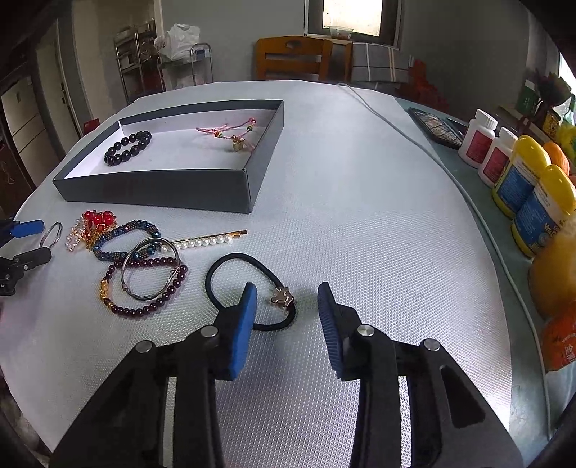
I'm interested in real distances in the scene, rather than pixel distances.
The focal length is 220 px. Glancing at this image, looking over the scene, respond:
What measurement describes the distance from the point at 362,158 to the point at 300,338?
0.202 meters

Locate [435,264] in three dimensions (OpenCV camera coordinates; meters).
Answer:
(0.117, 0.022, 0.144)

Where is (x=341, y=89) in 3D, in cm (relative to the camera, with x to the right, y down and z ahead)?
(13.6, -35.6, 44.0)

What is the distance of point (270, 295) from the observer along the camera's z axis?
132 mm

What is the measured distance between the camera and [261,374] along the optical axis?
0.101m

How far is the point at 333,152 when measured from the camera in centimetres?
23.7

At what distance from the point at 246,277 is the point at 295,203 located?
76mm

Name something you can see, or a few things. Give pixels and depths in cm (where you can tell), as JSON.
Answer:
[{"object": "grey cable", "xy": [400, 131]}, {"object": "round desk", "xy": [360, 187], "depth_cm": 19.8}]

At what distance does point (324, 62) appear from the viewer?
0.859 m

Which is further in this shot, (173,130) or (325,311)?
(173,130)

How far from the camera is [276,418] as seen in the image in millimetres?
85

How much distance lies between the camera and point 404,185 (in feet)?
0.668

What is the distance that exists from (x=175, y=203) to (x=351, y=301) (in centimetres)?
15.9

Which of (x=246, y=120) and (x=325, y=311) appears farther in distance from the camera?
(x=246, y=120)

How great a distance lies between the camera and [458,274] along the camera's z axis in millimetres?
138

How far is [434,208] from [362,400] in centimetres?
20.1

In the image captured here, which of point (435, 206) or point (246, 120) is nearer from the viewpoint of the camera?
point (435, 206)

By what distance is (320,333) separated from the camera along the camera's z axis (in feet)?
0.381
